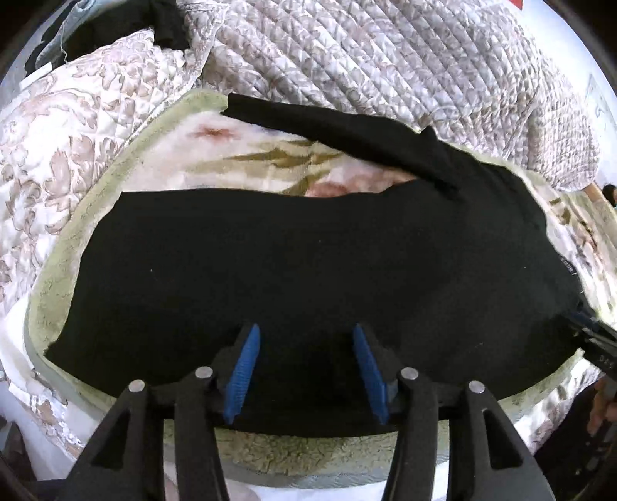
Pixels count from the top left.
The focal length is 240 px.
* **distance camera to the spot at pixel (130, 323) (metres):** 0.10
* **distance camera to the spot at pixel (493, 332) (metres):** 0.13
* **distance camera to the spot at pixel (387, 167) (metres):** 0.24
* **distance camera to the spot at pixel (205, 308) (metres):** 0.12
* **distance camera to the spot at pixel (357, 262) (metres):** 0.15
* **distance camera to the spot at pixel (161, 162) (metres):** 0.19
